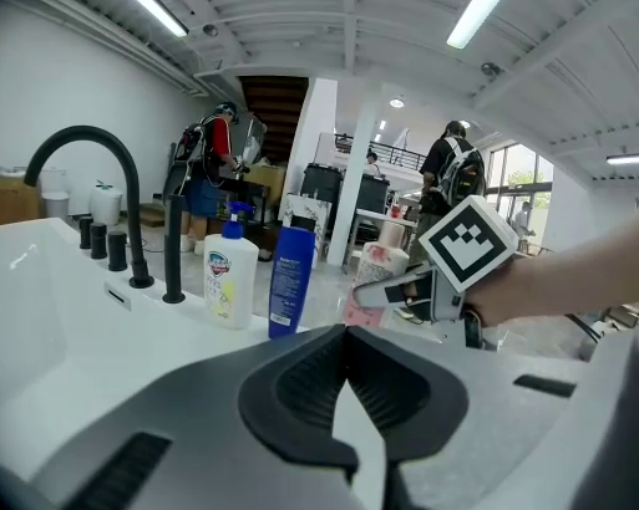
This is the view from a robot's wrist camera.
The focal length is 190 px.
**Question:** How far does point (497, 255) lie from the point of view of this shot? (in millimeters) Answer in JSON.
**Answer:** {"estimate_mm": 118}

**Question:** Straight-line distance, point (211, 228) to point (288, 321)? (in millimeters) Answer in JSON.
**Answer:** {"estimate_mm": 2941}

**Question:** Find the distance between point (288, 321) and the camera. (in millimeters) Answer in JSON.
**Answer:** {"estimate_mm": 287}

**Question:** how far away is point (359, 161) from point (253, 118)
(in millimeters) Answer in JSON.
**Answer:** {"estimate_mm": 1834}

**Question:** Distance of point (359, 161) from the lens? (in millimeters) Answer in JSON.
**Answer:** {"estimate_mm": 2225}

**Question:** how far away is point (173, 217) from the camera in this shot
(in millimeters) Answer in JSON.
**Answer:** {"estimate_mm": 289}

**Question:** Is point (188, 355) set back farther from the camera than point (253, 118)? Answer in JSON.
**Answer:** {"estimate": false}

